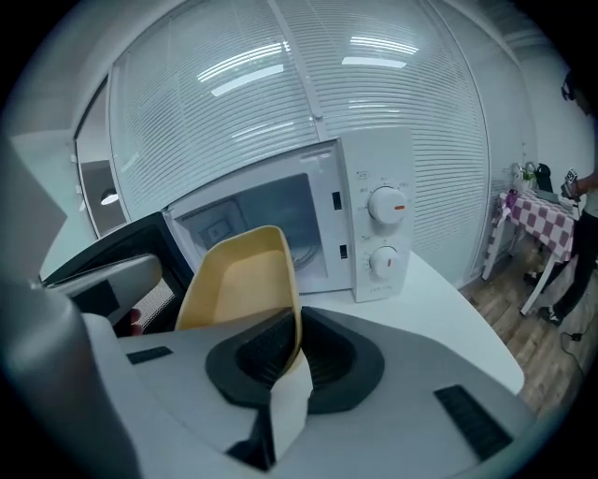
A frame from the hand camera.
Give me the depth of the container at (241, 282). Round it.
16 cm
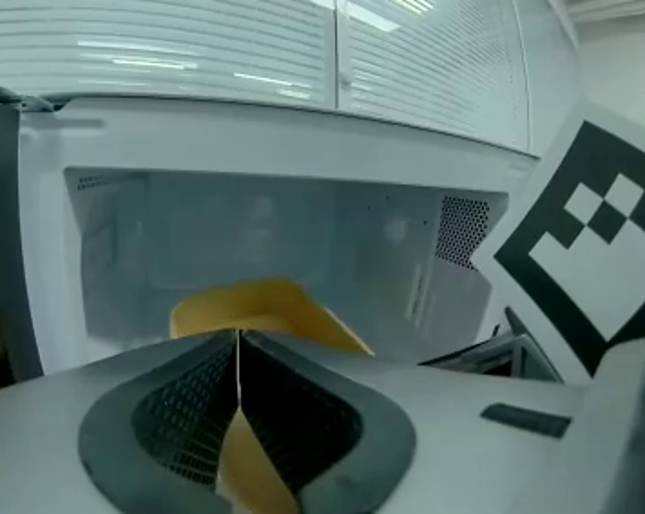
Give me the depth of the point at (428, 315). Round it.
28 cm
